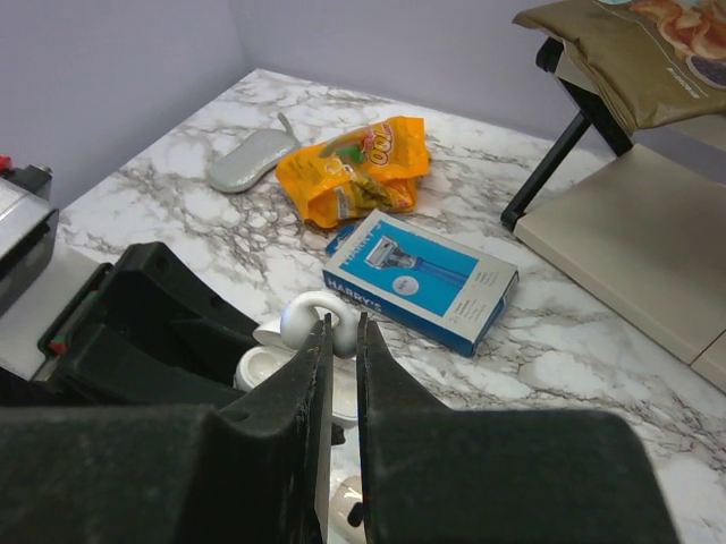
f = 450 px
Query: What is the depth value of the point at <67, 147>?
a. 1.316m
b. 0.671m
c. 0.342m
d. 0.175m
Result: b. 0.671m
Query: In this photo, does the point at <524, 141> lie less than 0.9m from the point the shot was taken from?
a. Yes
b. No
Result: a. Yes
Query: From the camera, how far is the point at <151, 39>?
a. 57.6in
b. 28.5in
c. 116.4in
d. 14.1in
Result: b. 28.5in
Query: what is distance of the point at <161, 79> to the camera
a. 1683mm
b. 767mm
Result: b. 767mm
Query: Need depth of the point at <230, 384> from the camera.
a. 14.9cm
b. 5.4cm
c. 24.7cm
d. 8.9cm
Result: c. 24.7cm
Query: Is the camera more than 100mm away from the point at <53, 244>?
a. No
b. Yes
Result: b. Yes
